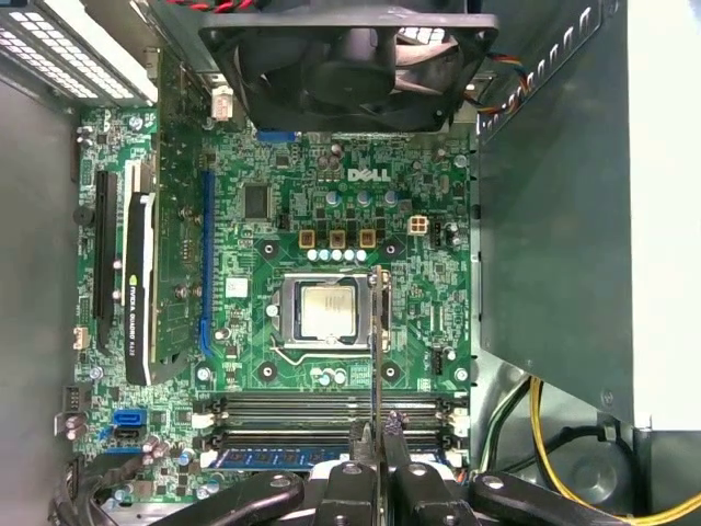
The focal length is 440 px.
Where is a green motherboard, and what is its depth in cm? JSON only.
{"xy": [271, 225], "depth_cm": 27.0}
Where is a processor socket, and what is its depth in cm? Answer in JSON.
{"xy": [324, 309], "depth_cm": 26.3}
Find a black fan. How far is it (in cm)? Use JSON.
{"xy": [336, 68], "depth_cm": 15.9}
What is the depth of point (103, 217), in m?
0.258
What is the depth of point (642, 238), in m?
0.128
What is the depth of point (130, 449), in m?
0.257
